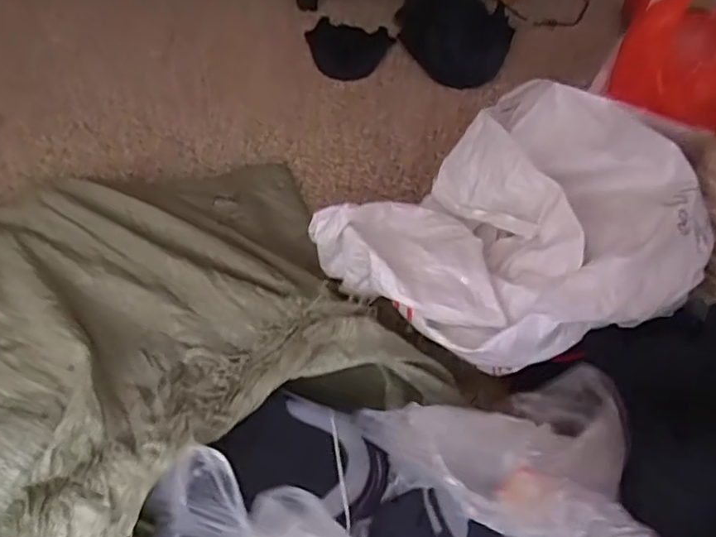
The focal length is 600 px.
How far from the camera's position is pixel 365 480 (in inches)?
26.11

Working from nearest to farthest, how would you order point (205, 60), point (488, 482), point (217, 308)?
point (488, 482) → point (217, 308) → point (205, 60)

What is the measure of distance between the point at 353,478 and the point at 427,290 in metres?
0.24

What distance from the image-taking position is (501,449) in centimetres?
49.5

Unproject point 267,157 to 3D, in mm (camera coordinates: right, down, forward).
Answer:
(-168, -207, 1124)

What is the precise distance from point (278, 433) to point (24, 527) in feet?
0.82

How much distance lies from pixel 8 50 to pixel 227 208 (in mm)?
804

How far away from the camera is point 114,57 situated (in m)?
1.38

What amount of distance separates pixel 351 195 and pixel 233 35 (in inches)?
24.60

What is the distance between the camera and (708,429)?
70.9 cm

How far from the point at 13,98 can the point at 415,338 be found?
0.99 metres

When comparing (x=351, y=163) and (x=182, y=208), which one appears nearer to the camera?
(x=182, y=208)

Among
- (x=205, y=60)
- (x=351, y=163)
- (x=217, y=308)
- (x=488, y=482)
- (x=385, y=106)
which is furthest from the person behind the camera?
(x=205, y=60)

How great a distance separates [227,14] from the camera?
150.1 cm

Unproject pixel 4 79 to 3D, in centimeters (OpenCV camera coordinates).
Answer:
(-74.4, -39.9, 127.6)

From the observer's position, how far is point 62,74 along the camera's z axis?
1302 millimetres

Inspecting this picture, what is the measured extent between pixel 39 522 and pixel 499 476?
402 mm

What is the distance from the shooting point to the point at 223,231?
34.51 inches

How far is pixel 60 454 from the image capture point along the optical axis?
1.998 feet

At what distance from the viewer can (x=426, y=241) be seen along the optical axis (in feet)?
2.57

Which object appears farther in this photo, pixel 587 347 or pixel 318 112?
pixel 318 112

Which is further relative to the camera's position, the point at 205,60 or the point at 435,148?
the point at 205,60

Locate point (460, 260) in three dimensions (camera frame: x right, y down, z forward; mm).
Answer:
(132, -11, 770)
